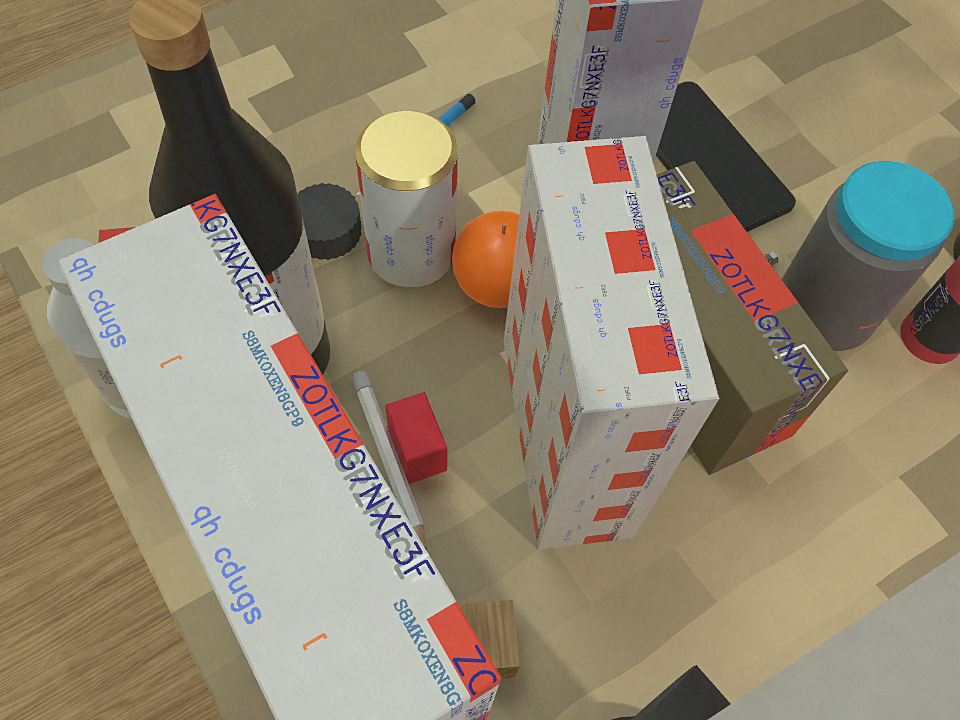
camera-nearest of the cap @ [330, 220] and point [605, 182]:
Point [605, 182].
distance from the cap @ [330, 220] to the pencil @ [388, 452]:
185 mm.
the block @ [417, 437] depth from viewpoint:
585 mm.
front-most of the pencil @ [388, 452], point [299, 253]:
Point [299, 253].
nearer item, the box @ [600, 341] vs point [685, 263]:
The box @ [600, 341].
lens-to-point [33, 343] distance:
1328 mm.
